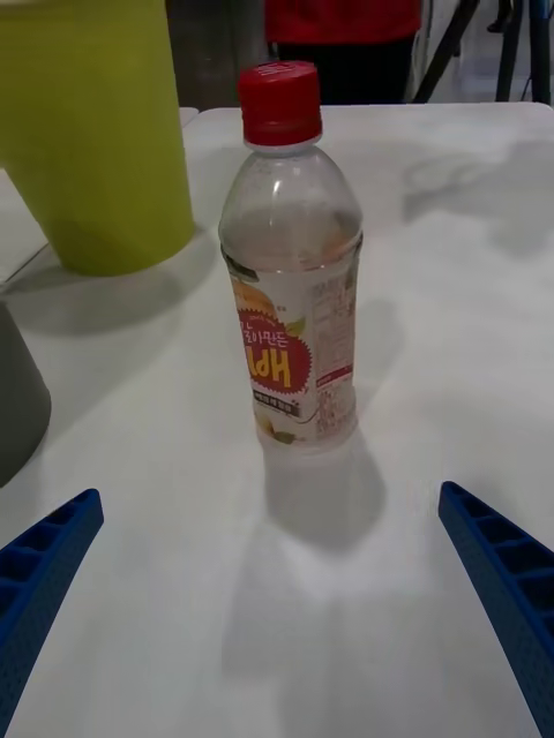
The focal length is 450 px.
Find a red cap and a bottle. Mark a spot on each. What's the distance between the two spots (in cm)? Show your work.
Red cap: at (276, 104), depth ≈ 16.6 cm
Bottle: at (291, 236), depth ≈ 18.9 cm
Offset in the image plane ≈ 4.3 cm
Depth offset = 18.9 - 16.6 = 2.3 cm
Total distance = √(offset in the image plane² + depth offset²) = √(4.3² + 2.3²) = 4.9 cm
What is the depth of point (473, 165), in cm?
57.5
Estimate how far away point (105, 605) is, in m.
0.241
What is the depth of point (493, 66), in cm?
173.0
